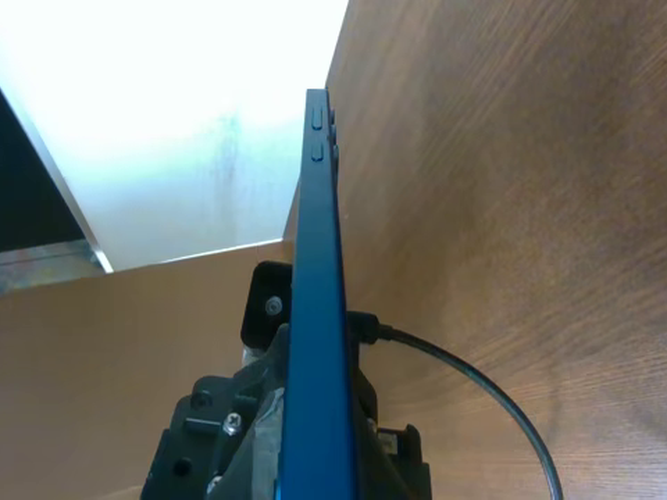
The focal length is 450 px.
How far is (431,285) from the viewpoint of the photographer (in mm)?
441

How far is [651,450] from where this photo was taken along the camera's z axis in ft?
0.824

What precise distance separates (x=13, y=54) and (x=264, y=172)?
15.48 inches

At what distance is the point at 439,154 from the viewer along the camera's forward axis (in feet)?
1.287

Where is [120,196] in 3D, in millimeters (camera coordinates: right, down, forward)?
(-341, -86, 708)

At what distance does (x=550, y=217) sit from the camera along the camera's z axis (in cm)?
28.9

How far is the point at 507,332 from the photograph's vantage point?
346 millimetres

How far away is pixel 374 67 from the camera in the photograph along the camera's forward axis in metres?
0.474

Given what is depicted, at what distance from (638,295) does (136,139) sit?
0.590 meters

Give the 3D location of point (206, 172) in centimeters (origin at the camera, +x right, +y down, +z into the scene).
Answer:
(-20.5, -12.4, 72.1)

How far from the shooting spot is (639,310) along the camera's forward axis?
0.243 m

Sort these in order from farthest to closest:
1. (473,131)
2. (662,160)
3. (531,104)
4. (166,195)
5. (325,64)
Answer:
1. (166,195)
2. (325,64)
3. (473,131)
4. (531,104)
5. (662,160)

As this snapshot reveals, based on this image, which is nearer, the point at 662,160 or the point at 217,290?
the point at 662,160

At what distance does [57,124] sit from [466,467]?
0.600m

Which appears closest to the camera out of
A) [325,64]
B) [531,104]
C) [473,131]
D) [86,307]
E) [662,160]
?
[662,160]

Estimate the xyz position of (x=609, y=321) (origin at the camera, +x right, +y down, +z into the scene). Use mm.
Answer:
(159, 41, 263)

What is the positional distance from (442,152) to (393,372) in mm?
291

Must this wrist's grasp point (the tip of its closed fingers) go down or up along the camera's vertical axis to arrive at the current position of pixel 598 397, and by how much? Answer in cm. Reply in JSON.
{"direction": "down", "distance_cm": 5.6}

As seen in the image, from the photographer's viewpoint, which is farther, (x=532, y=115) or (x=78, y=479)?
(x=78, y=479)

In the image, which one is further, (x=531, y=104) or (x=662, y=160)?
(x=531, y=104)

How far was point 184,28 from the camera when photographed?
47.6 centimetres

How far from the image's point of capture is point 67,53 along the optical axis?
0.459m

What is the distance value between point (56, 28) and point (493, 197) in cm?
44.2

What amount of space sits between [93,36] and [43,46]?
5.0cm

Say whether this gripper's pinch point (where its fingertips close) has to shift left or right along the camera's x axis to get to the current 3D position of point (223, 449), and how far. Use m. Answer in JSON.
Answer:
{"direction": "left", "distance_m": 0.038}

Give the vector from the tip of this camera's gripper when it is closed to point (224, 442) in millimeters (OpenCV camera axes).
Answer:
(-37, 36, 70)

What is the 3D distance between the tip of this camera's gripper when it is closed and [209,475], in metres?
0.098
